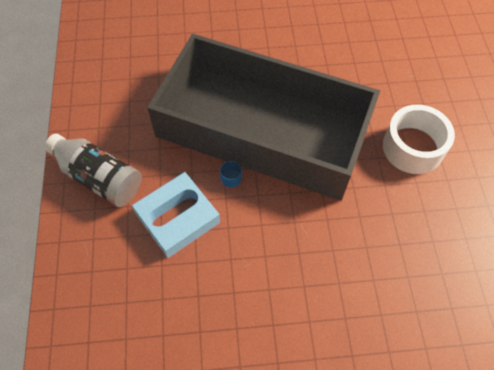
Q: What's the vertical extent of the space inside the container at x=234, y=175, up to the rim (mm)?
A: Around 21 mm.
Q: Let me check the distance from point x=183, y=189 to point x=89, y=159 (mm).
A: Around 137 mm.
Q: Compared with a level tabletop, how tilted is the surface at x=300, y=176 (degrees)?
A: Around 90°.
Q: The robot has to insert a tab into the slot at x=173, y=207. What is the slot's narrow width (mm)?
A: Around 29 mm.
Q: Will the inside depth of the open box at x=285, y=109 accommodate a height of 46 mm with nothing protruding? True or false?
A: True.
